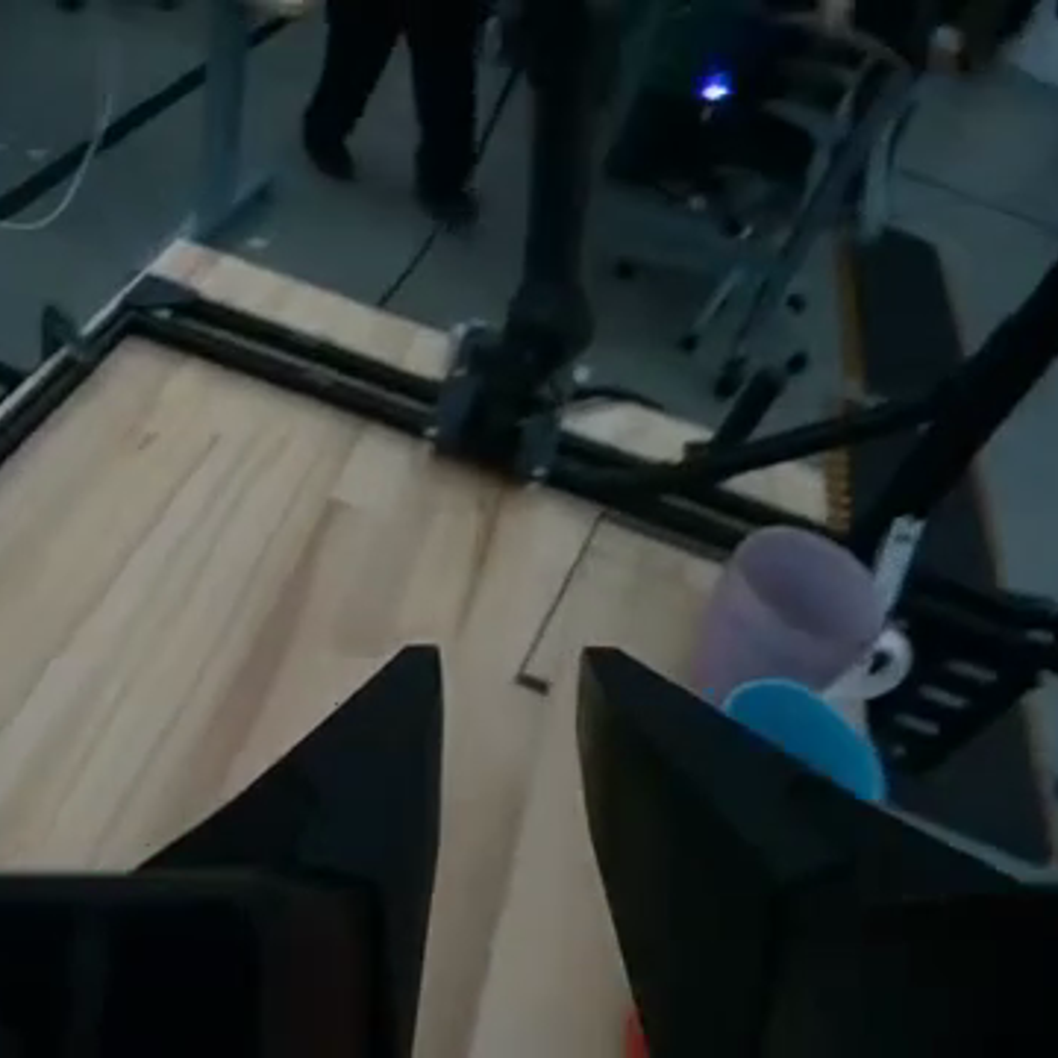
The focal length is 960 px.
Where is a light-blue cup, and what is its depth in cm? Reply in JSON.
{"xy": [774, 706], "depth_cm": 45.1}
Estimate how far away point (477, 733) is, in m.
0.696
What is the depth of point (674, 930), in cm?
8.1
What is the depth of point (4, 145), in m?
2.790
